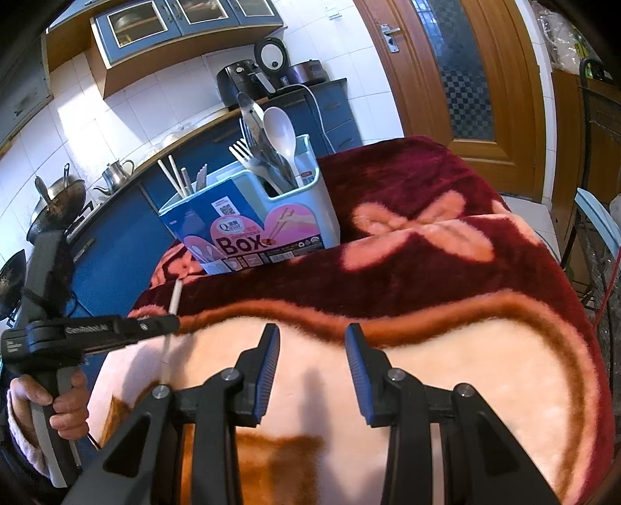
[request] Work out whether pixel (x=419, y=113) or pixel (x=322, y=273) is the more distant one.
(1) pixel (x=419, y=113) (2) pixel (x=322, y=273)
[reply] (1) pixel (x=419, y=113)
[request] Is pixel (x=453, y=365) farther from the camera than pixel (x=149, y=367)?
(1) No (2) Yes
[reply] (1) No
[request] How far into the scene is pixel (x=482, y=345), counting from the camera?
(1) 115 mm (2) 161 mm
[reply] (1) 115 mm
